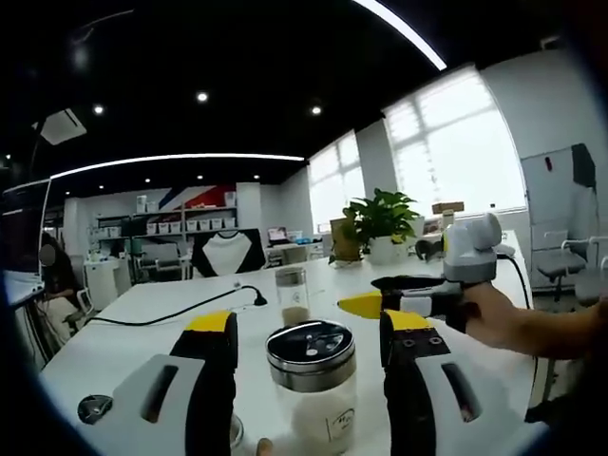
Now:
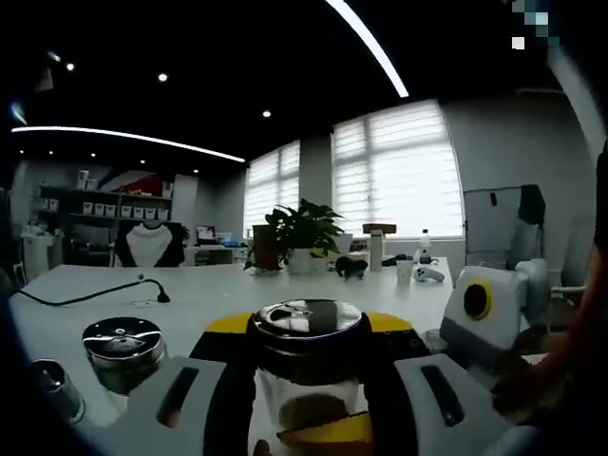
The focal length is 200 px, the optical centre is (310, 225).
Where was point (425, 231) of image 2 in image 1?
[492, 205]
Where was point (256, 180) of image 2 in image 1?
[319, 176]
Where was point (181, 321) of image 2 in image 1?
hidden
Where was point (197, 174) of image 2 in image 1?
[258, 179]
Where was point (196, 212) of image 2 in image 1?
[263, 215]
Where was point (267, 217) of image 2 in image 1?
[344, 210]
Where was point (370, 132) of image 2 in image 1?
[420, 111]
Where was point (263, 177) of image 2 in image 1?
[325, 171]
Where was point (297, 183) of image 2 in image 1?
[360, 173]
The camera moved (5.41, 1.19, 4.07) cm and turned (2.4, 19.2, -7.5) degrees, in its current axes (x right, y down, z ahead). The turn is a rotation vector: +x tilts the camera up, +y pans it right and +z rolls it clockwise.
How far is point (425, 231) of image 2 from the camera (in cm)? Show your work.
Match in image 1: (492, 205)
Lens distortion: too large to triangulate
Depth ≈ 95.9 cm
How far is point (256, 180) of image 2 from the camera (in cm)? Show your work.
Match in image 1: (319, 176)
Lens distortion: small
Without the rotation = (319, 176) rotated by (-2.4, -19.2, 7.5) degrees = (257, 180)
Disparity in x = 257 - 256 = 1 px, too small to triangulate
Depth ≈ 416.3 cm
